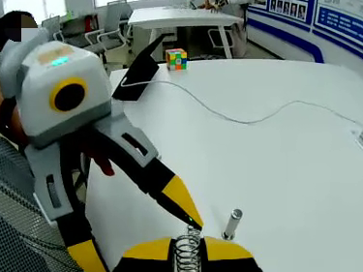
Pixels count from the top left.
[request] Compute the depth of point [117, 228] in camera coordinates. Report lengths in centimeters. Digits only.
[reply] 23.9
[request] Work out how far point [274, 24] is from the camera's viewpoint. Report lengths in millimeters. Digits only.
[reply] 2914
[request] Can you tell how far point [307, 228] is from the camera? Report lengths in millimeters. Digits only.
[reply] 222
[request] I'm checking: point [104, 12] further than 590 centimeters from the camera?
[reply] no
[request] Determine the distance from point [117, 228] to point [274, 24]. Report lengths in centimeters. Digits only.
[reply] 378.5
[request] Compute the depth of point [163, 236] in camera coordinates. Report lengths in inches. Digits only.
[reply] 9.1
